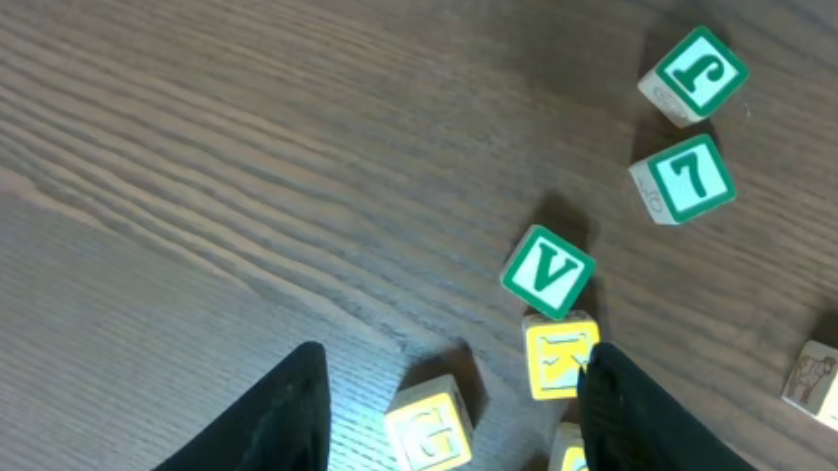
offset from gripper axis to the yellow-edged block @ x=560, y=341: right 47 millimeters, down 100 millimeters
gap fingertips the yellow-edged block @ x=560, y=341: 161 millimeters
